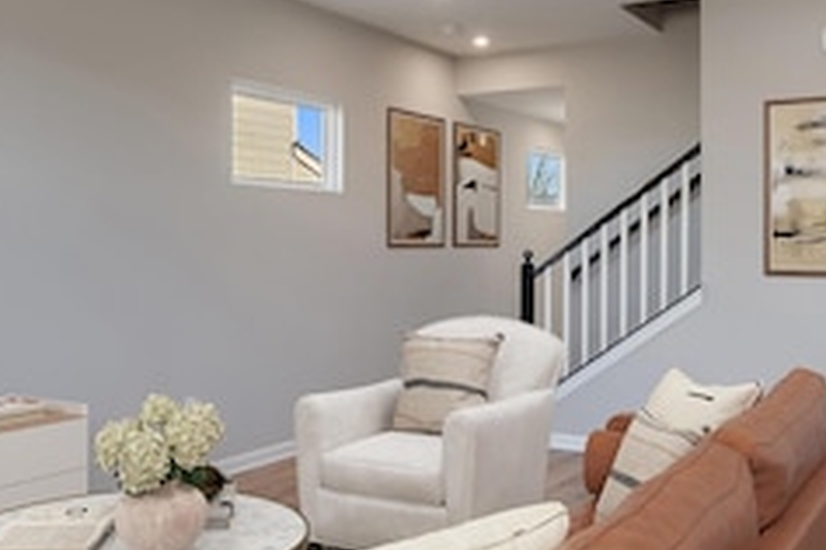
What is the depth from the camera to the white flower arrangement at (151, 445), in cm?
260.0
